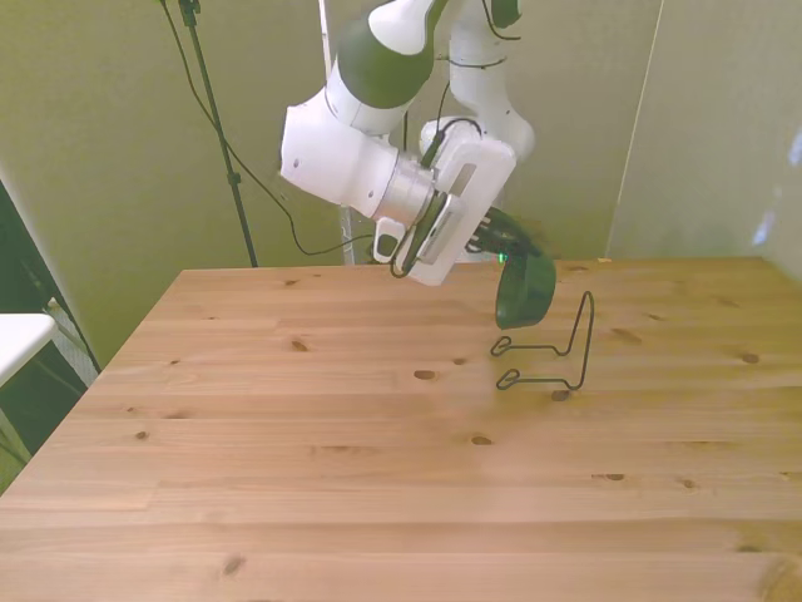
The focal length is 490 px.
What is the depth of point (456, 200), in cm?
57.9
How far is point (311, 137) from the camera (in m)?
0.523
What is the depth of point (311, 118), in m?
0.532
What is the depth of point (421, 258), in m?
0.631
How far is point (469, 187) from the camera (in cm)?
56.9
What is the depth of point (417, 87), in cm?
51.1
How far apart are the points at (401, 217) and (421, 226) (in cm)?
3.5
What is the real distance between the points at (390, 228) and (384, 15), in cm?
21.8
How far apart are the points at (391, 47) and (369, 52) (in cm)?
2.2
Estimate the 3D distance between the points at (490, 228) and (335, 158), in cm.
20.8
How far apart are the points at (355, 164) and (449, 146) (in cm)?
10.7
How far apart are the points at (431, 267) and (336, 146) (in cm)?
19.8
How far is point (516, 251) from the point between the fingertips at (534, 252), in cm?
3.0
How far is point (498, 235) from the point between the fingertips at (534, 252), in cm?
6.3
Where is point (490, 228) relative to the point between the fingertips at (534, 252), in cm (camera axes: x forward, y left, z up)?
-3.4, 6.3, 2.6
